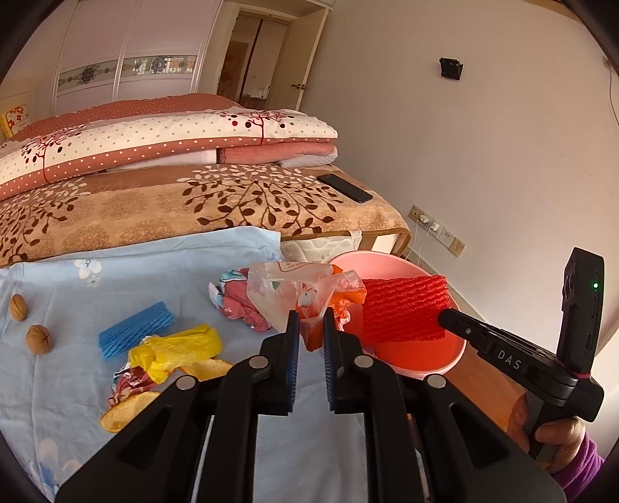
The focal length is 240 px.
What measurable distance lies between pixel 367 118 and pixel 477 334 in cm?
184.6

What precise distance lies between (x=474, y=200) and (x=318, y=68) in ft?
6.71

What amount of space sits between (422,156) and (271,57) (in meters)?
2.85

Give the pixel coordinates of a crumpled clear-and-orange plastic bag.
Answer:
(310, 294)

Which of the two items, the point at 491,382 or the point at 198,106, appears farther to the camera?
the point at 198,106

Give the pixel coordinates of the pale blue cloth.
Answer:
(77, 387)

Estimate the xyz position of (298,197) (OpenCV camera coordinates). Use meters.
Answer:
(-0.027, -0.129, 0.520)

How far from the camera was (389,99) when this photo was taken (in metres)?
1.37

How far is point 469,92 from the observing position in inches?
34.87

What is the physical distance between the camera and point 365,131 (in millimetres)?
1637

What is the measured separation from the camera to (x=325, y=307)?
0.383 feet

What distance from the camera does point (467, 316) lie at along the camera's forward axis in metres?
0.17

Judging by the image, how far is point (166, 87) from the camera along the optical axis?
1568 millimetres

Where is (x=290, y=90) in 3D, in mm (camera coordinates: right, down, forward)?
(-229, -1917, 2293)

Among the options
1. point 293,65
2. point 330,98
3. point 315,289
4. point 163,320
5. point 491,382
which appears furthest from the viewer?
point 293,65

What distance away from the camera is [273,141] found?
1.912 ft

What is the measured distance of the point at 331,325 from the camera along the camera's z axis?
0.319ft

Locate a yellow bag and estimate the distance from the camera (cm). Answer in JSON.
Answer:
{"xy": [182, 350], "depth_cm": 16.6}

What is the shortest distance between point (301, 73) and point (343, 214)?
8.051ft

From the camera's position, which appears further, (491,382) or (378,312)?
(491,382)
